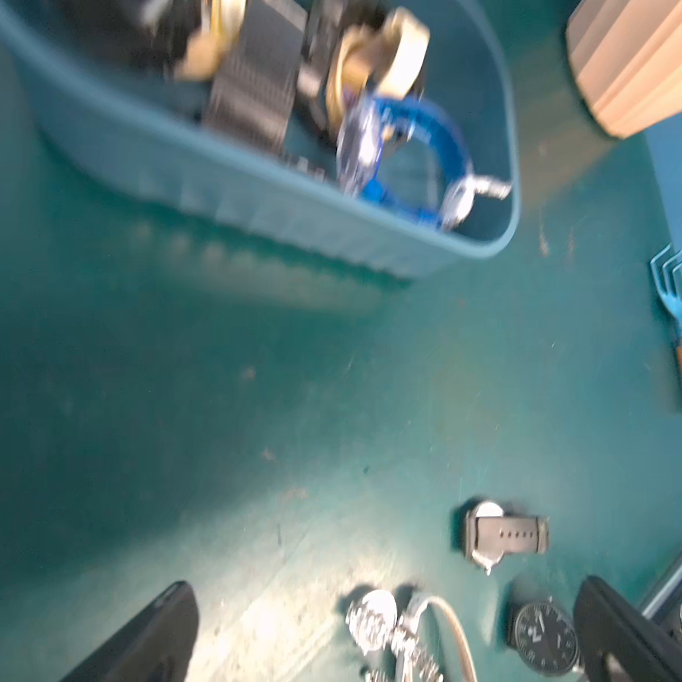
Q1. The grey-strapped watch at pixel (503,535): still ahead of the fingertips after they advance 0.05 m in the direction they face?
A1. Yes.

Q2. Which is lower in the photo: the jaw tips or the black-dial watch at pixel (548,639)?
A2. In the photo, the black-dial watch at pixel (548,639) appears lower than the jaw tips.

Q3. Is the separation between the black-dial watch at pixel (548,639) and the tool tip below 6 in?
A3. No.

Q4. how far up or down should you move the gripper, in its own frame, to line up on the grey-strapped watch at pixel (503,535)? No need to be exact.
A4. You'd move 12 cm down.

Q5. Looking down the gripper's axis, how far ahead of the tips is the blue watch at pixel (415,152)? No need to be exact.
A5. 24 cm forward.

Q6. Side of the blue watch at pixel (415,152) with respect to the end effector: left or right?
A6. Looks like right.

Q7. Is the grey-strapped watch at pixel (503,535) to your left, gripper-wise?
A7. No.

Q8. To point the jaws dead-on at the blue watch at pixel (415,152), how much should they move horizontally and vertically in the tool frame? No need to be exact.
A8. It's 2 cm right and 9 cm up in the gripper's frame.

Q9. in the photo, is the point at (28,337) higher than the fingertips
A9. Yes.

